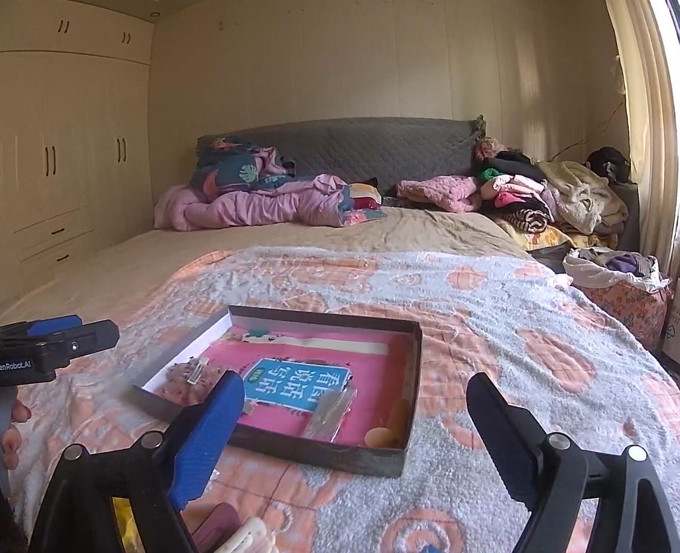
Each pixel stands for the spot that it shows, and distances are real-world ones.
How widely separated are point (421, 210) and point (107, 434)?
5.488ft

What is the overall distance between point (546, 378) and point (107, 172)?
3.001 meters

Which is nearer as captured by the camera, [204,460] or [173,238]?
[204,460]

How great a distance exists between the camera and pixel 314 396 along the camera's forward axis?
1.058 ft

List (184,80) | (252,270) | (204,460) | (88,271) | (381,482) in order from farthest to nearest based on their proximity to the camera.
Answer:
(184,80) → (88,271) → (252,270) → (381,482) → (204,460)

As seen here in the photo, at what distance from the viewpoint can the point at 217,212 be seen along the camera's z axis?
4.736 ft

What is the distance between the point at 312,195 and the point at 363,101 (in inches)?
47.35

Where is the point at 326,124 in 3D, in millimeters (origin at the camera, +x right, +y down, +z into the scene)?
(-108, -1094, 2057)

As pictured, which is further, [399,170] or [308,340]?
[399,170]

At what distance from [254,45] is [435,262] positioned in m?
2.458

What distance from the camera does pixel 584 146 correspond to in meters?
1.709

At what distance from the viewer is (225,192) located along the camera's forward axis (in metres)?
1.471

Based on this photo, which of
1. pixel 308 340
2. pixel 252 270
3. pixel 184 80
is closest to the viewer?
pixel 308 340

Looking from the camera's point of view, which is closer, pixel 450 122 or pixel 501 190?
pixel 501 190

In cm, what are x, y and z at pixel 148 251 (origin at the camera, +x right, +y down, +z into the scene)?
(-79.6, -11.1, 112.0)

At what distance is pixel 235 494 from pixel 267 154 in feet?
5.660

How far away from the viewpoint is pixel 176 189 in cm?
159.4

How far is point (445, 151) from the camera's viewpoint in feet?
6.166

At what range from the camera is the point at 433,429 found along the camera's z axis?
266mm

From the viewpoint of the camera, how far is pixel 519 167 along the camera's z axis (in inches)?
59.42

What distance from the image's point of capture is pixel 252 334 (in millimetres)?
463

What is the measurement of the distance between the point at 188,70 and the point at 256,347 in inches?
115.06

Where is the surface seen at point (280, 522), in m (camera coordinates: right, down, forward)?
(-0.050, 0.189, 0.183)
